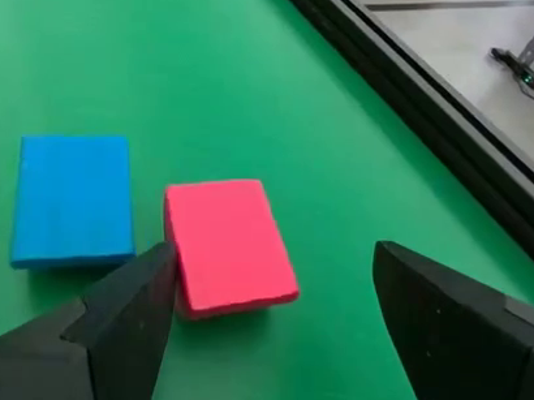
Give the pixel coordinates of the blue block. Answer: <72, 201>
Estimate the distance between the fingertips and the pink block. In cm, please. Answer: 1.2 cm.
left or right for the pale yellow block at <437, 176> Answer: Pale yellow block not found.
